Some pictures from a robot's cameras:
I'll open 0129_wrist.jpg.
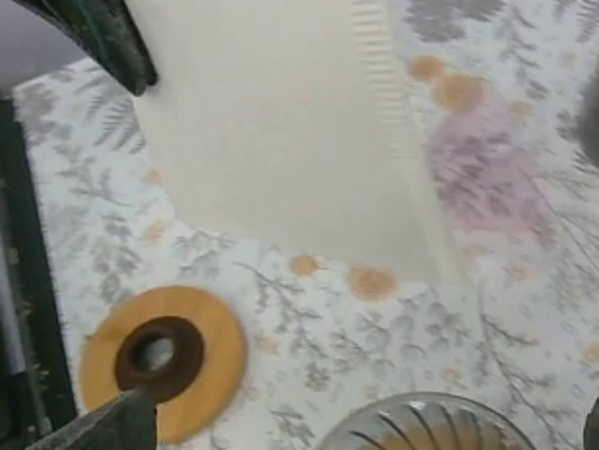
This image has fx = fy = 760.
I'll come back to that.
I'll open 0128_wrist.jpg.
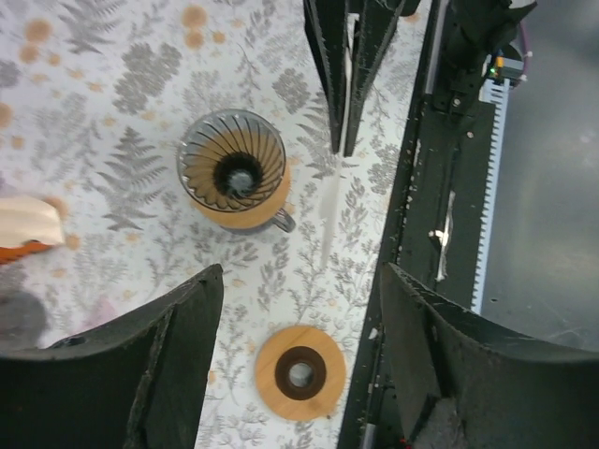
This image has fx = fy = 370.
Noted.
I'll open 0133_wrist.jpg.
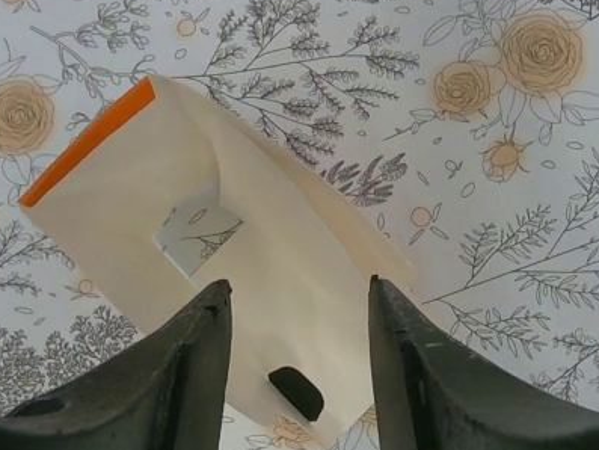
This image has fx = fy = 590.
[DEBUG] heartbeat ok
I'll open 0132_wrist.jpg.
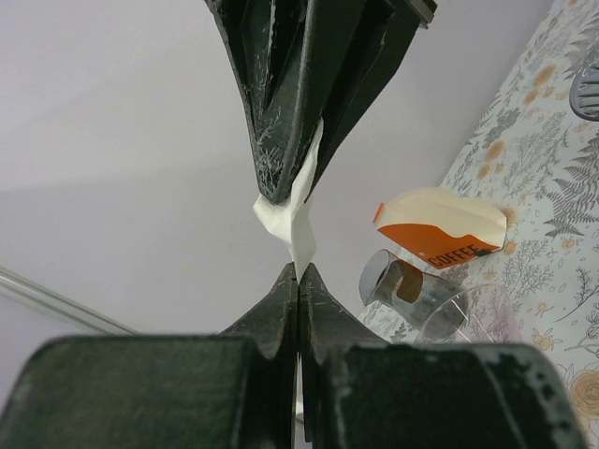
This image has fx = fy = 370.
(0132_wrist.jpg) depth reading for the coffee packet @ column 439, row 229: 0.510 metres
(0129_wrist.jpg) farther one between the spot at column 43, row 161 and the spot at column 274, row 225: the spot at column 43, row 161
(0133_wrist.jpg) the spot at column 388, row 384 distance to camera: 0.111 metres
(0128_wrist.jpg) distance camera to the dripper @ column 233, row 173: 0.443 metres
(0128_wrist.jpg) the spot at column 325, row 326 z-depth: 0.504 metres
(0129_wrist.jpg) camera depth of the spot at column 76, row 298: 0.606 metres
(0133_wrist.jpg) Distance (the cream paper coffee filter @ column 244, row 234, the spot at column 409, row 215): 0.094 metres
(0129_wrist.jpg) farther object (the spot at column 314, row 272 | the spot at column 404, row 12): the spot at column 404, row 12
